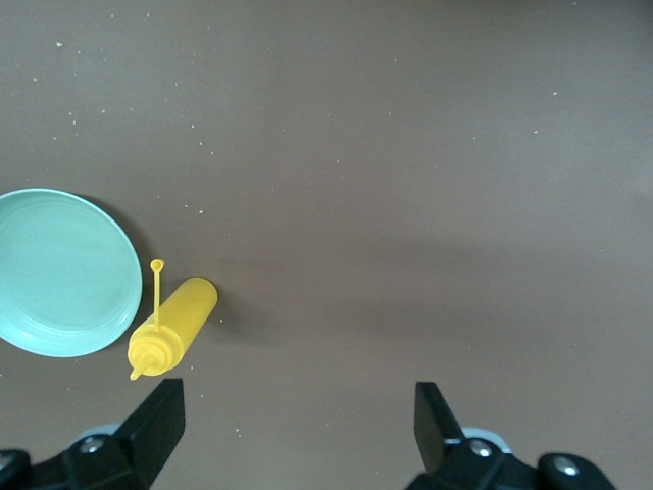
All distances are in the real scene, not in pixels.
<question>How far from pixel (498, 218) is pixel (71, 139)? A rough figure will do.</question>
<answer>0.50 m.</answer>
<question>What's the distance from my viewpoint to pixel (439, 84)? A rough figure will do.</question>
<answer>0.44 m.</answer>
<question>Report the depth value at pixel (287, 222). A rough figure will do.</question>
<answer>0.47 m.</answer>
